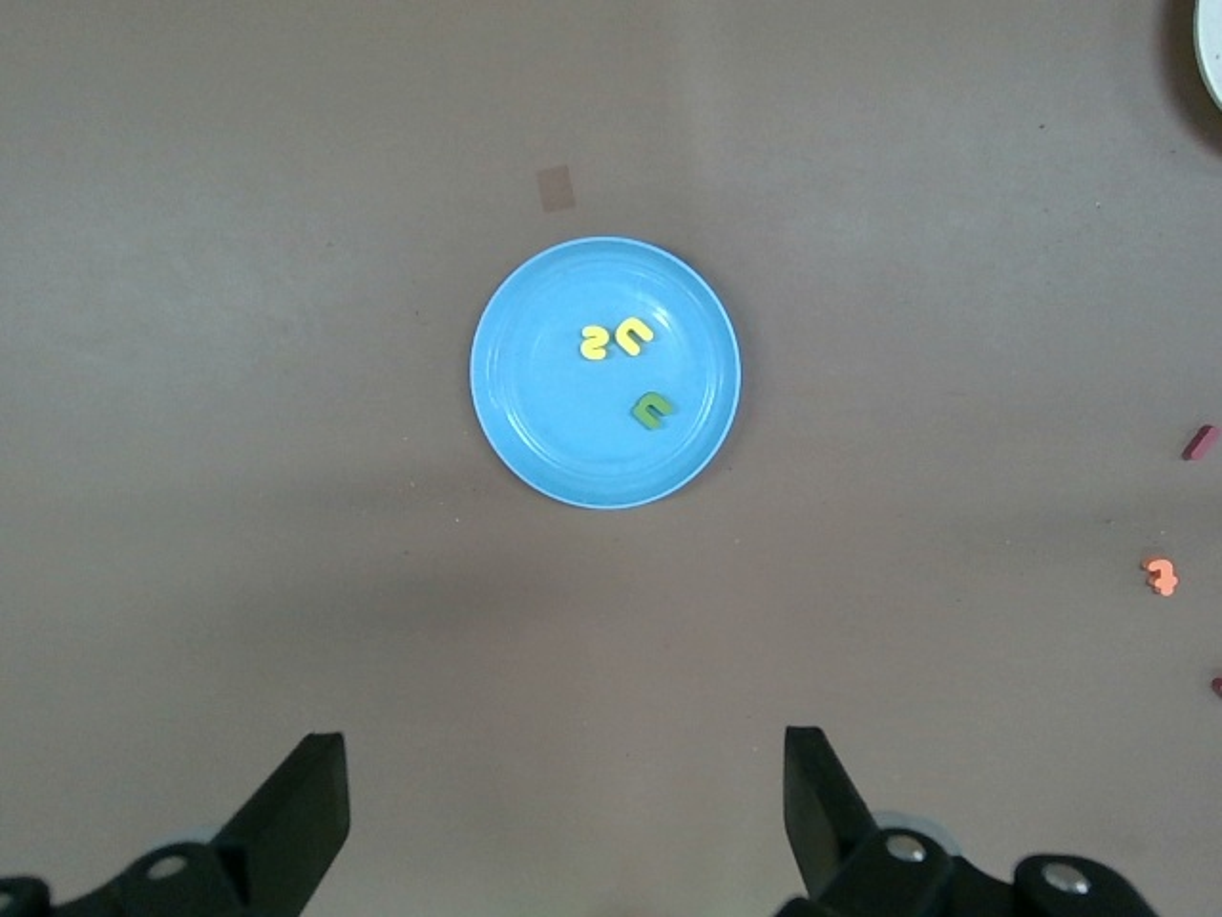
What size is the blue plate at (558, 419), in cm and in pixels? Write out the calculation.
Actual size ≈ 19.7 cm
Opposite edges: (606, 237), (606, 507)
Size in the image = 507 - 237 = 270 px
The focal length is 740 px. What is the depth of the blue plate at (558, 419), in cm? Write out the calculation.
Depth = focal length * actual size / size in the image = 740 * 19.7 / 270 = 54.0 cm
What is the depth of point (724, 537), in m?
0.581
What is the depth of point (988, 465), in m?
0.560
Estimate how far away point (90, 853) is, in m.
0.671
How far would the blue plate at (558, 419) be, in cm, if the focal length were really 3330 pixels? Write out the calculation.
Depth = focal length * actual size / size in the image = 3330 * 19.7 / 270 = 243.0 cm
